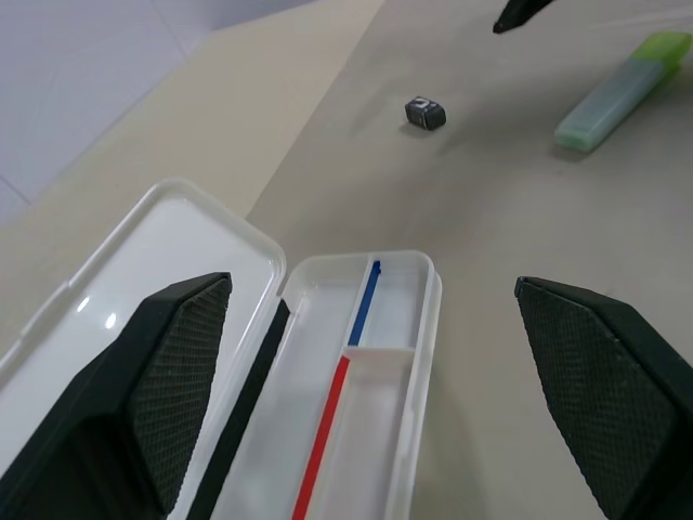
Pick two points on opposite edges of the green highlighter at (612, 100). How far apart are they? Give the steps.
Actual span ~ 10.4 cm
Opposite edges: (565, 147), (681, 33)
Span in pixels = sqrt((681 - 565)**2 + (147 - 33)**2) = 163 px
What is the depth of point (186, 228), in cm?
23.5
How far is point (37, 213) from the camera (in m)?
0.517
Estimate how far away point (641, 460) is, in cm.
6.2
